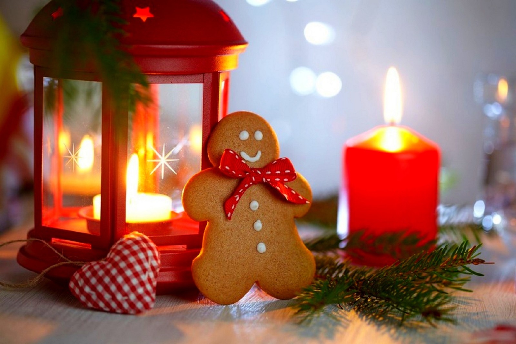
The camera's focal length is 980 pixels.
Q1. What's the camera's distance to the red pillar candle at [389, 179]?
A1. 0.691 metres

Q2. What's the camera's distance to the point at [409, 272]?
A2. 0.590 metres

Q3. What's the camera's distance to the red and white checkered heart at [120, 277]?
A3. 0.563 metres

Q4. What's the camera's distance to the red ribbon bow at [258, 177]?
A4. 0.595 metres

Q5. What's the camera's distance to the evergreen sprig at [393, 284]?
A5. 0.583 metres

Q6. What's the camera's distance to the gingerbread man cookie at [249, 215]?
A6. 0.597 metres

